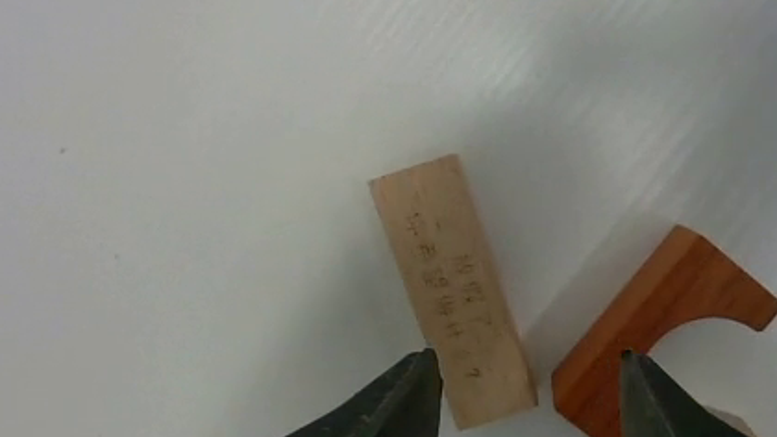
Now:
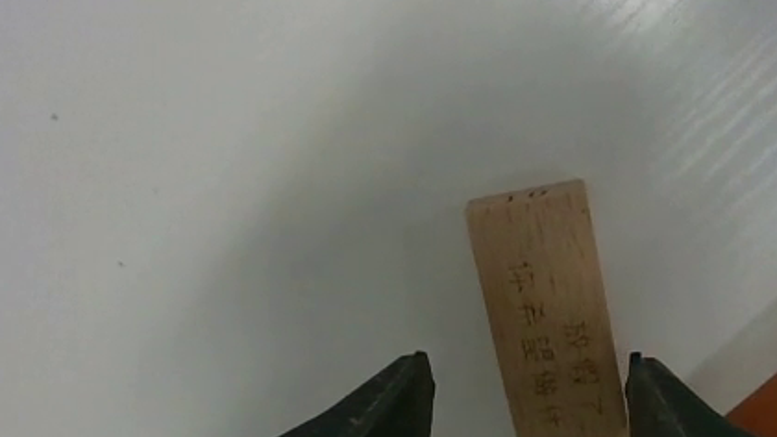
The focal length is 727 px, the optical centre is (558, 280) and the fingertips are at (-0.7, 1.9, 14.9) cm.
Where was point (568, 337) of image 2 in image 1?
[456, 266]
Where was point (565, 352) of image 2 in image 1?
[455, 279]
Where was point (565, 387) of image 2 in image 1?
[460, 307]
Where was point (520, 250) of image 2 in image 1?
[412, 205]
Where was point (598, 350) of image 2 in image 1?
[481, 275]
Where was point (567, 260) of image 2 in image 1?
[448, 208]
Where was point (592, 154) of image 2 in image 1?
[460, 133]
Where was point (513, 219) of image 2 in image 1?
[404, 184]
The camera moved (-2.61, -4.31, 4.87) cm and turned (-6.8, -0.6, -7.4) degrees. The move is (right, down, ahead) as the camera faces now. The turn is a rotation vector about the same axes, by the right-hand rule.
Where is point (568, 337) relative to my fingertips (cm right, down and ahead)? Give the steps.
In image 1: (456, 266)
Lens distortion: small
Without the rotation = (456, 266) rotated by (6.8, 0.6, 7.4) degrees = (471, 167)
Shift in y = 167 - 337 = -170 px
Pixels from centre = 167 - 280 = -113 px
Depth = (focal length * move down - pixels from centre * move ahead) / shift = (727 * (-4.31) - (-113) * 4.87) / (-170) = (-3133.37 - (-550.31)) / (-170) = -2583.06 / (-170) = 15.2 cm
Right of the camera = (x - centre x) * depth / focal length = (568 - 558) * 15.2 / 727 = 0.2 cm
Down from the camera = (y - centre y) * depth / focal length = (337 - 280) * 15.2 / 727 = 1.2 cm
From the fingertips = (right, down, depth) - fingertips = (0.2, 1.2, 15.2) - (-0.7, 1.9, 14.9) = (0.9, -0.7, 0.3) cm
Between the fingers? maybe
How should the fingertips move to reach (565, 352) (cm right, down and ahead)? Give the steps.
In image 1: (455, 279)
Lens distortion: small
Without the rotation = (455, 279) rotated by (6.8, 0.6, 7.4) degrees = (469, 180)
Shift in y = 180 - 352 = -172 px
Pixels from centre = 180 - 280 = -100 px
Depth = (focal length * move down - pixels from centre * move ahead) / shift = (727 * (-4.31) - (-100) * 4.87) / (-172) = (-3133.37 - (-487)) / (-172) = -2646.37 / (-172) = 15.4 cm
Right of the camera = (x - centre x) * depth / focal length = (565 - 558) * 15.4 / 727 = 0.1 cm
Down from the camera = (y - centre y) * depth / focal length = (352 - 280) * 15.4 / 727 = 1.5 cm
From the fingertips = (right, down, depth) - fingertips = (0.1, 1.5, 15.4) - (-0.7, 1.9, 14.9) = (0.8, -0.4, 0.5) cm
Between the fingers? yes
